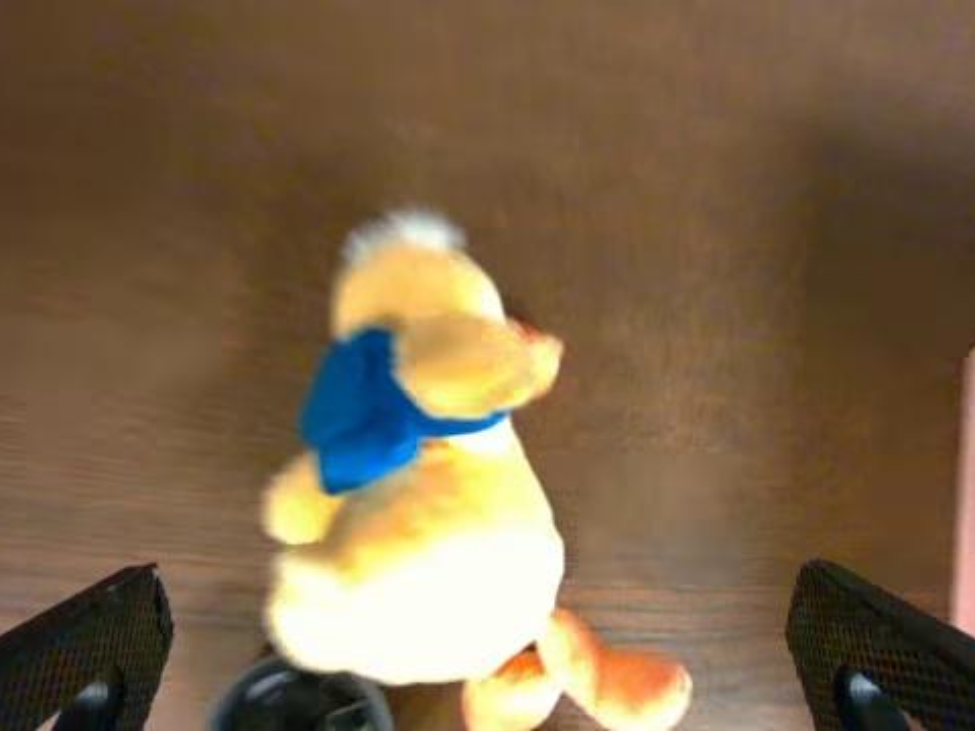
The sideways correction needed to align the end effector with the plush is 1.8 cm to the left.
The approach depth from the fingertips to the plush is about 5.6 cm.
